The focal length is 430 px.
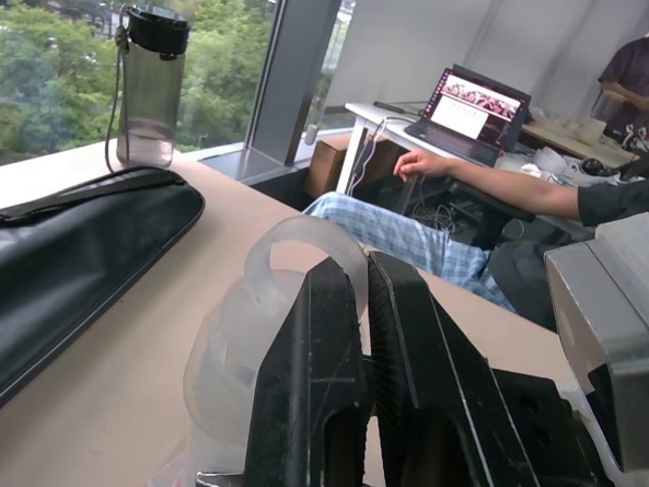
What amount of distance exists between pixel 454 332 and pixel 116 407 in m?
0.26

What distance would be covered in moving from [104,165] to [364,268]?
0.55 meters

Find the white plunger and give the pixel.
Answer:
[252,336]

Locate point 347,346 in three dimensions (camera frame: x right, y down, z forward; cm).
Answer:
(0.3, 1.5, 6.6)

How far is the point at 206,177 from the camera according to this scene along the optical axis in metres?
0.59

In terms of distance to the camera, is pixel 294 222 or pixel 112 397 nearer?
pixel 294 222

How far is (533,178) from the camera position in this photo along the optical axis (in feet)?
3.19

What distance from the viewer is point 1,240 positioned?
304mm

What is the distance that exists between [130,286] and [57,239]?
64mm

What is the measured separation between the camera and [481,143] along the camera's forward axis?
1.24 m

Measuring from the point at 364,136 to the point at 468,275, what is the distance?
0.49m

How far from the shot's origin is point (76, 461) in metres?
0.23

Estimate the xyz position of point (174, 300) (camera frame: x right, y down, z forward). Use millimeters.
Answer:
(-125, 48, 364)

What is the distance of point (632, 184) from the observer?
0.93 metres

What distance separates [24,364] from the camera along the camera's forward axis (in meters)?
0.26

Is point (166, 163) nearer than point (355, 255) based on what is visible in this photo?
No

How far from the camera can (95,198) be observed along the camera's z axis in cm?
38.3

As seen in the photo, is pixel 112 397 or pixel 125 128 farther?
pixel 125 128
